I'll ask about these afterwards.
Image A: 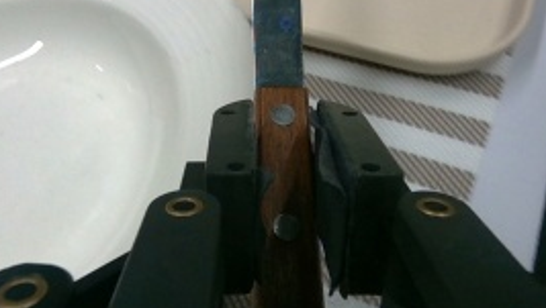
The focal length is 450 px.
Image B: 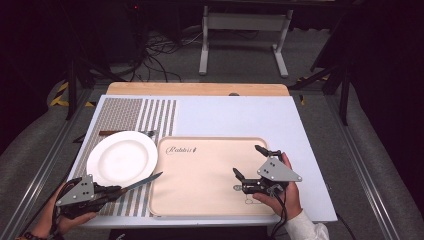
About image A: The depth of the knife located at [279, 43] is 11 cm.
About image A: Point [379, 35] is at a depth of 19 cm.
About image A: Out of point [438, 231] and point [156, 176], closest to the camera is point [438, 231].
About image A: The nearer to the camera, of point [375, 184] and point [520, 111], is point [375, 184].
